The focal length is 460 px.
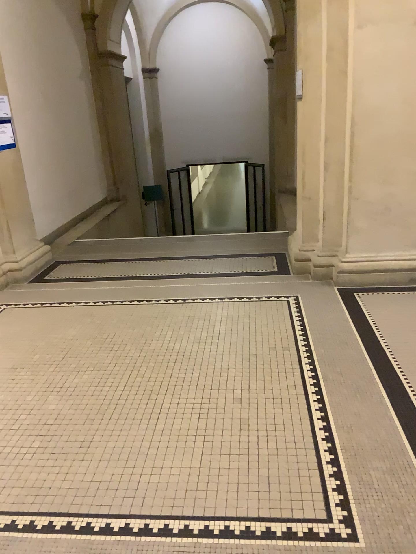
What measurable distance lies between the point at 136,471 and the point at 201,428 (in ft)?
1.34

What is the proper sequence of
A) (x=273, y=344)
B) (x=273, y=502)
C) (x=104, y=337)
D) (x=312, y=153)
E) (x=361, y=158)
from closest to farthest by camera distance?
1. (x=273, y=502)
2. (x=273, y=344)
3. (x=104, y=337)
4. (x=361, y=158)
5. (x=312, y=153)

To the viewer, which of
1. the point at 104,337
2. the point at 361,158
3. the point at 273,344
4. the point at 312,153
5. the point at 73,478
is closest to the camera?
the point at 73,478

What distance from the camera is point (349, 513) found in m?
1.83

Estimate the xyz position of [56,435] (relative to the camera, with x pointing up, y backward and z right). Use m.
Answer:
(-0.86, -2.40, -0.79)

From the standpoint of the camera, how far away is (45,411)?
2.61 metres

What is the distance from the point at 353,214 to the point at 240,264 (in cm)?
128

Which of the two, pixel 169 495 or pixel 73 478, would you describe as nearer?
pixel 169 495

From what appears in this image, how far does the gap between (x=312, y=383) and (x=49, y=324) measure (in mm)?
2166

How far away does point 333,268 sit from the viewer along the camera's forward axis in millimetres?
4172

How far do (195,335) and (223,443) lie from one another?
1.19 metres

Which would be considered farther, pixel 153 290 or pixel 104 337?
pixel 153 290

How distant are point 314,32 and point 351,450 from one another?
3243 mm

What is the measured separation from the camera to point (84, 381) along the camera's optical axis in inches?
113

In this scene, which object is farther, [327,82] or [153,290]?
[153,290]

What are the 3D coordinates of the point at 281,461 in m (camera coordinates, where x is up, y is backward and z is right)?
(-0.88, -2.12, 0.34)

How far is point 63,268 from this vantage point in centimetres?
499

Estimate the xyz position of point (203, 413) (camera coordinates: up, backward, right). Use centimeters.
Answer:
(-77, -250, -2)

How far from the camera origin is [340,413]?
7.89 ft

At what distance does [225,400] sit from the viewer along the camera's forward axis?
2.59 metres

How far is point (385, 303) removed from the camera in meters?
3.59

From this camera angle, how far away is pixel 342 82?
3652 mm

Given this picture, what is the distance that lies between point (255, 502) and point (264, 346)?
133cm
